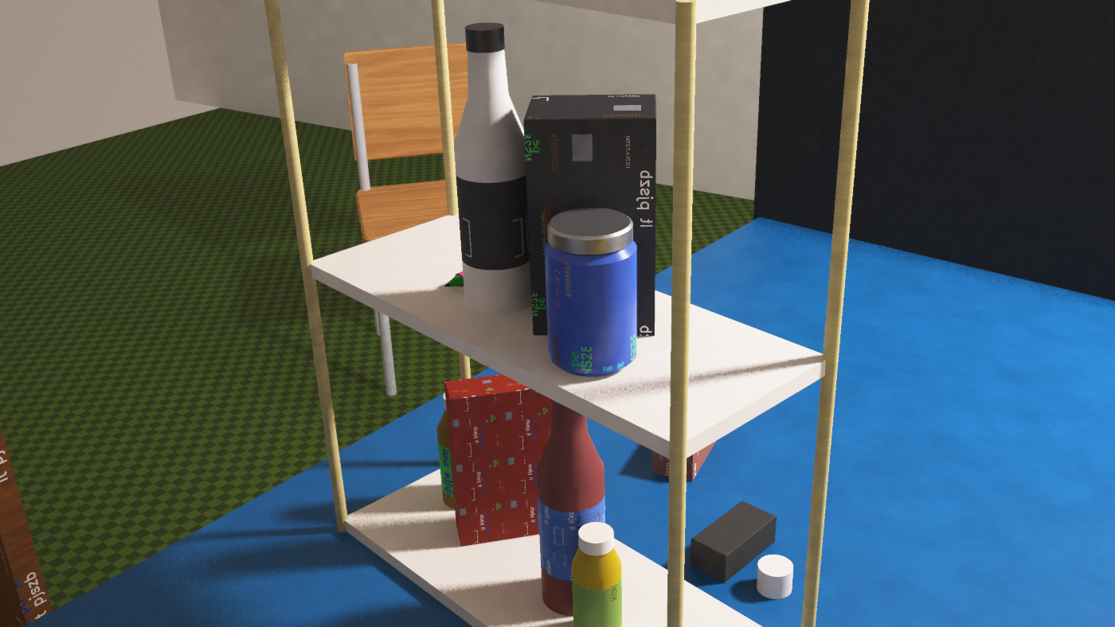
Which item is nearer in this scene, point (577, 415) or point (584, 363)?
point (584, 363)

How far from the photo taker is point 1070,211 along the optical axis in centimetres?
162.3

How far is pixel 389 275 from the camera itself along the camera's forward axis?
102.5 centimetres

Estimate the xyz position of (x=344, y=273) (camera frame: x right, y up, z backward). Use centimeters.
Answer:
(-19.4, 3.7, -103.3)

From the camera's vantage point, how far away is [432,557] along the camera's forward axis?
44.11 inches

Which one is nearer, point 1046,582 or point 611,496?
point 1046,582

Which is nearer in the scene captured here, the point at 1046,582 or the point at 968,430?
the point at 1046,582

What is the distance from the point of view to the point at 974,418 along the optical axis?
4.428 ft

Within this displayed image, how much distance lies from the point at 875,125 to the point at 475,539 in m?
1.005

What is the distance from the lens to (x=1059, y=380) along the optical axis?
142.6 centimetres

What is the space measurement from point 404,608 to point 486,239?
0.383 meters

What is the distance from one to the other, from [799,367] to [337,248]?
3.375 meters

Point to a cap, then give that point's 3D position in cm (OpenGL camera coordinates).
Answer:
[774,576], at (20.2, -24.5, -105.8)

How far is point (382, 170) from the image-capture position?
4.856 m

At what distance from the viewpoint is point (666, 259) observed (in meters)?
3.886

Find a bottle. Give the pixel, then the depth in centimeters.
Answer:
(491,182), 89.5 centimeters

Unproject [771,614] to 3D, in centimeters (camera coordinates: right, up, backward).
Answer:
(19.8, -27.9, -105.1)

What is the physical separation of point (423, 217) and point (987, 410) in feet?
6.255

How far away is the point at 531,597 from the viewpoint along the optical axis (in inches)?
41.77
